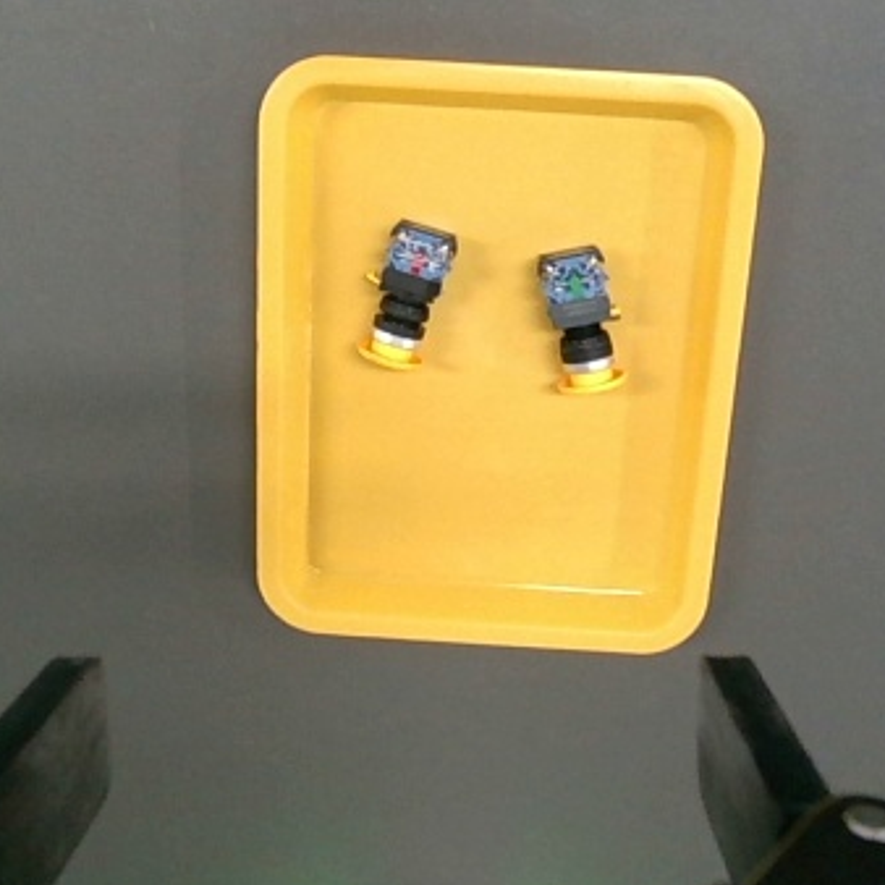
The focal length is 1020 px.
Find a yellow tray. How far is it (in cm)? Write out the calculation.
Pixel: (451, 501)
Edge pixels: (481, 643), (515, 67)
Size in pixels = √((515 − 481)² + (643 − 67)²) = 577 px
Real size ≈ 33.3 cm
Distance from the camera = focal length × real size ÷ size in pixels = 1020 × 33.3 ÷ 577 = 58.9 cm
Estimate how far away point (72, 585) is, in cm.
63.5
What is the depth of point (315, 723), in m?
0.651
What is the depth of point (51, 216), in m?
0.580
